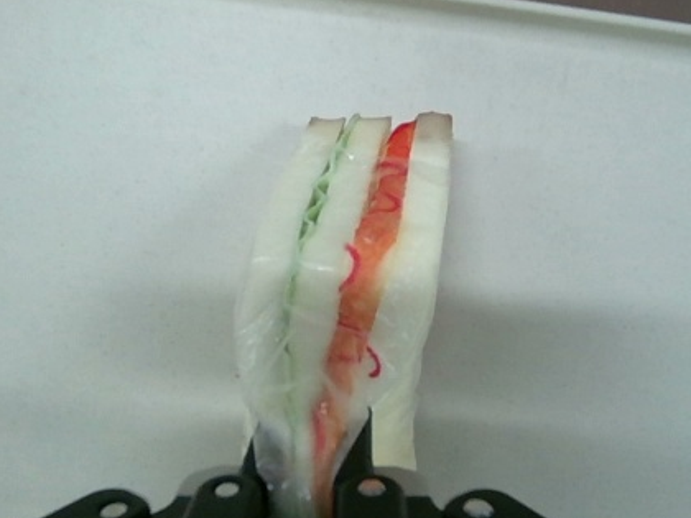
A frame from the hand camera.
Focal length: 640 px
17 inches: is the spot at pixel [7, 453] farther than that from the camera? no
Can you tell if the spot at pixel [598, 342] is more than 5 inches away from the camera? yes
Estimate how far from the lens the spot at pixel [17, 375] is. 8.8 inches
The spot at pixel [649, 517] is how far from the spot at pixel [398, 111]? 6.8 inches
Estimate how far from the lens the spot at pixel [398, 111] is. 8.5 inches
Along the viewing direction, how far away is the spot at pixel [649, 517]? 9.1 inches
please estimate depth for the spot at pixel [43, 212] 8.6 inches
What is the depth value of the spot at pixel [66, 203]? 8.6 inches
